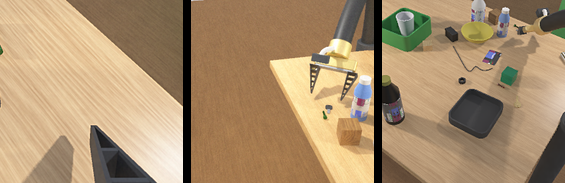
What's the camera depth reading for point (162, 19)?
~1.38 m
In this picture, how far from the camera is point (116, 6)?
~1.38 m
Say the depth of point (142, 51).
~1.26 m
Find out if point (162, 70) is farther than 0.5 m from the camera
yes
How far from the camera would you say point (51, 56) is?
~0.13 m
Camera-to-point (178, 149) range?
~0.12 m
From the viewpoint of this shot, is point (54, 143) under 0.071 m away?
no
